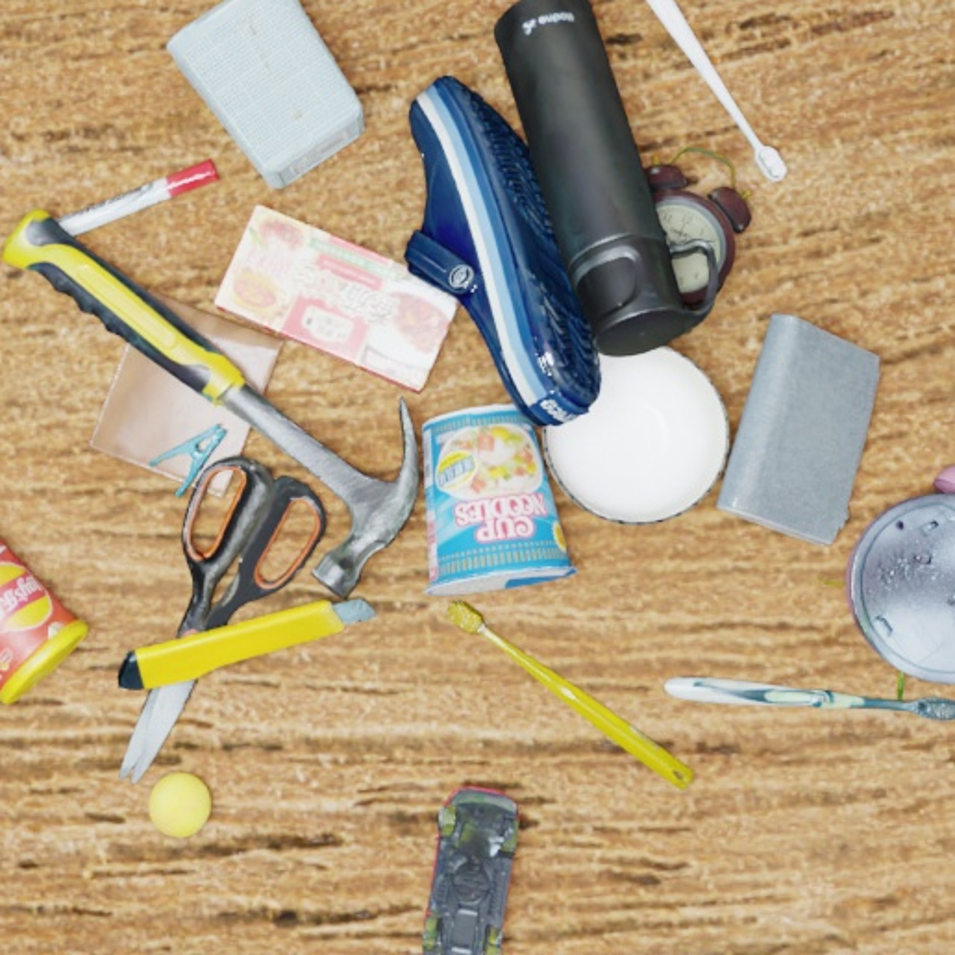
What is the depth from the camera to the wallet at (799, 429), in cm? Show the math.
Edges: (830, 332), (774, 531)
Physical span parallel to the image plane ≈ 13.2 cm
Apparent span = √((830 − 774)² + (531 − 332)²) = 207 px
Focal length ≈ 1700 px
Distance = focal length × physical span / apparent span = 1700 × 13.2 / 207 = 108.4 cm
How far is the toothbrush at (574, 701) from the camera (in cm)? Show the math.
Edges: (448, 604), (690, 783)
Physical span parallel to the image plane ≈ 19.5 cm
Apparent span = √((690 − 448)² + (783 − 604)²) = 301 px
Distance = focal length × physical span / apparent span = 1700 × 19.5 / 301 = 110.1 cm
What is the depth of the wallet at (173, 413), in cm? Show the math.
Edges: (242, 324), (176, 494)
Physical span parallel to the image plane ≈ 12.3 cm
Apparent span = √((242 − 176)² + (494 − 324)²) = 182 px
Distance = focal length × physical span / apparent span = 1700 × 12.3 / 182 = 114.9 cm
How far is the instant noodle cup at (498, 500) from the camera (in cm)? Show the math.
Edges: (498, 404), (498, 589)
Physical span parallel to the image plane ≈ 11.8 cm
Apparent span = 589 − 404 = 185 px
Distance = focal length × physical span / apparent span = 1700 × 11.8 / 185 = 108.4 cm
